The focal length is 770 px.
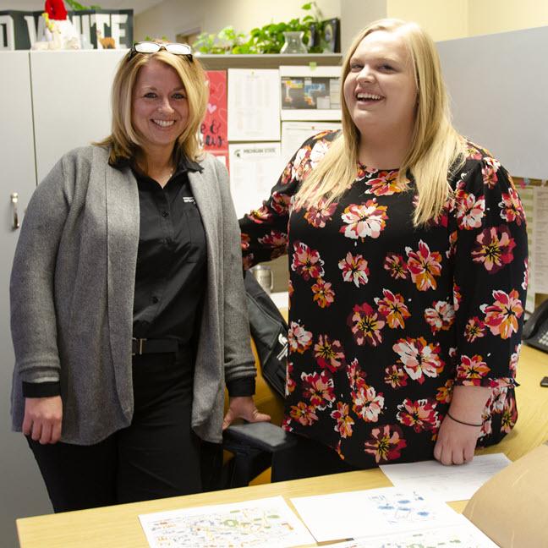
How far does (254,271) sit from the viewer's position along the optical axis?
3158 mm

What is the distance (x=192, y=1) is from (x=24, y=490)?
17.8 ft

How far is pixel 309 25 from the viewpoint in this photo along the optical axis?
335 centimetres

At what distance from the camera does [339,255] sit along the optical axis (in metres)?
1.66

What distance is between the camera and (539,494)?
1.31m

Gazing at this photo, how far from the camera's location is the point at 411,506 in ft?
4.92

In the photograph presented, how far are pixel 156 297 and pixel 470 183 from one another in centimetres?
75

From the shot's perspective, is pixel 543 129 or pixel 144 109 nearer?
pixel 144 109

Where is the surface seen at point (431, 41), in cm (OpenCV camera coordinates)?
(34, -50, 165)

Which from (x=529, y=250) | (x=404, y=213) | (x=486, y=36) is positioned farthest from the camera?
(x=529, y=250)

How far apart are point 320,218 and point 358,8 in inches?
71.1

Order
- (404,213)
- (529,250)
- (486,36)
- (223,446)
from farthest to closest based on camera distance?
1. (529,250)
2. (486,36)
3. (223,446)
4. (404,213)

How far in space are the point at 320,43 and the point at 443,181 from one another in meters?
1.96

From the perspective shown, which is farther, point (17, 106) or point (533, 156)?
point (17, 106)

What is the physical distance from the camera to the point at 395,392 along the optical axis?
166 cm

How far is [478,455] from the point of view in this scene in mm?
1748

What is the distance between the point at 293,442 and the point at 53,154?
59.9 inches

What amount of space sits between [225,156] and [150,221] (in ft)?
4.70

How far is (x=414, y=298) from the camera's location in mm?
1603

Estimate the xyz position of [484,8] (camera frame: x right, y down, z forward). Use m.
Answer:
(0.86, -1.08, 3.11)

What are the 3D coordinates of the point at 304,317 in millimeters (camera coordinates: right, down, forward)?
(69, 100, 1763)

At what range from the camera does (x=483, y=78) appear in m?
2.43
